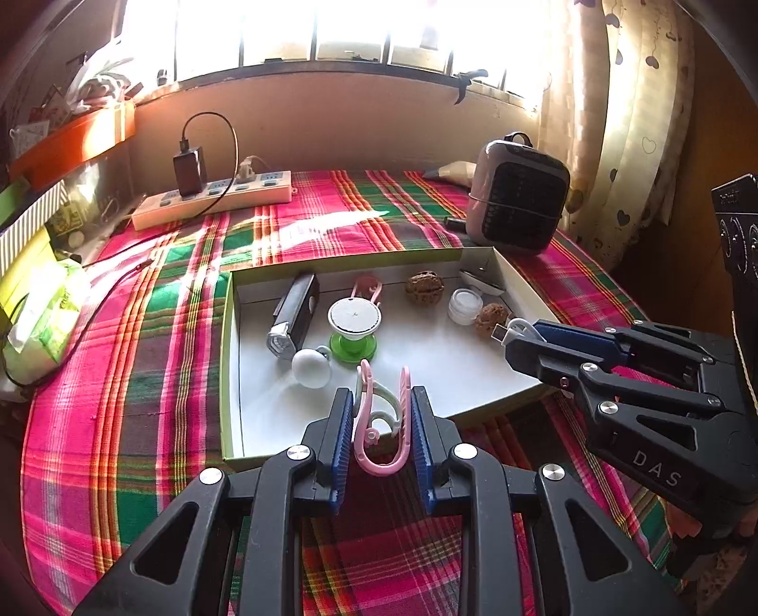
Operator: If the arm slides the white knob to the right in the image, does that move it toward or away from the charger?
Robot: away from
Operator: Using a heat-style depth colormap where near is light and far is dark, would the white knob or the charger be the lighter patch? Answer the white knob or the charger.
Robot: the white knob
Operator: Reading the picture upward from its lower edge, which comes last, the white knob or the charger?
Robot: the charger
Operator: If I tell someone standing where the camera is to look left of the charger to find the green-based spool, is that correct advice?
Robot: no
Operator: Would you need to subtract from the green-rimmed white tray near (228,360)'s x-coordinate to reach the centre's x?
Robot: no
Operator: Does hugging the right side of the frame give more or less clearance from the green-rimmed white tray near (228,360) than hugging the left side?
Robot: more
